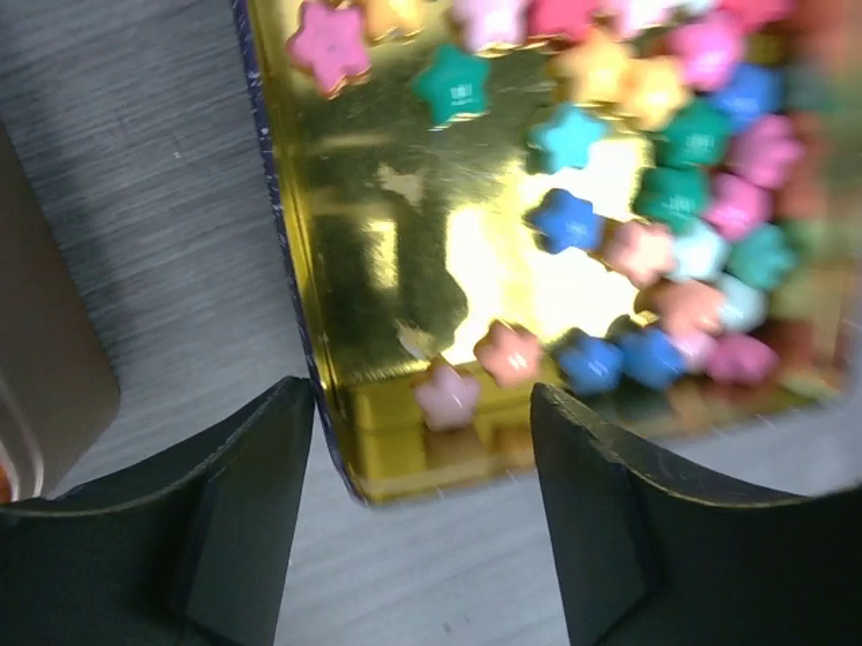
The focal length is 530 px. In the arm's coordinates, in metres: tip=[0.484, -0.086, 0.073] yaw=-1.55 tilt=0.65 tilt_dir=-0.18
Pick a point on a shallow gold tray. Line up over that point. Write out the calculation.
Shallow gold tray: pixel (414, 249)
Spot straight below the gripper: (401, 343)
Error right in the image ~ 0.005 m
Error up in the image ~ 0.035 m
Image right, in the arm's axes = (cos(yaw), sin(yaw)) = (cos(-1.55), sin(-1.55)) = (0.021, -1.000)
Image up, in the arm's axes = (-sin(yaw), cos(yaw)) = (1.000, 0.021)
Move = error right * image right + error up * image up = 0.005 * (0.021, -1.000) + 0.035 * (1.000, 0.021) = (0.035, -0.004) m
Target = tip + move = (0.484, -0.086) + (0.035, -0.004) = (0.519, -0.090) m
Distance to move = sqrt(0.035**2 + (-0.004)**2) = 0.035 m
Already lined up (within 0.02 m)? 0.035 >= 0.02, so no
